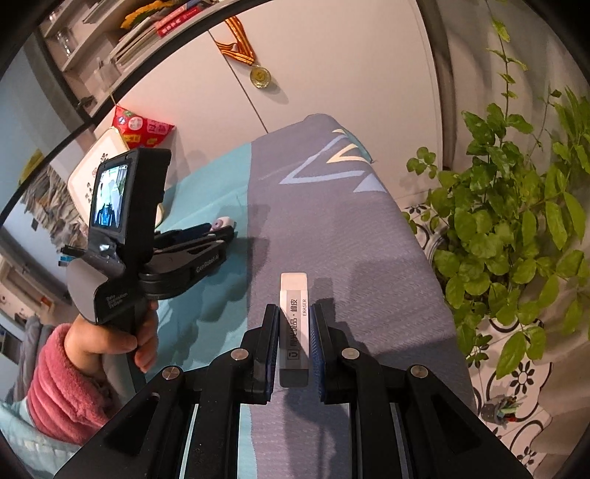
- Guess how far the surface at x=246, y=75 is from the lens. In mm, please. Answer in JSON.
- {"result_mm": 445}
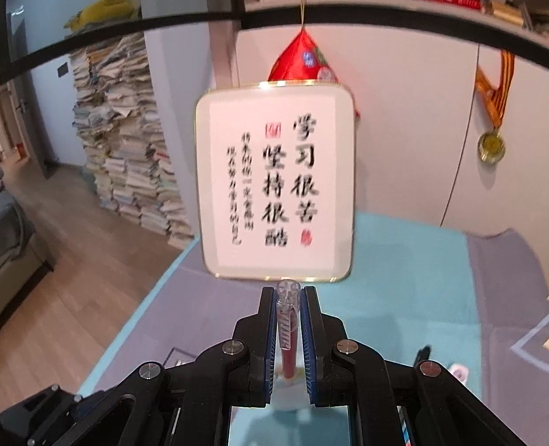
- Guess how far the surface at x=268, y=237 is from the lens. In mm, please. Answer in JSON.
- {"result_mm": 334}
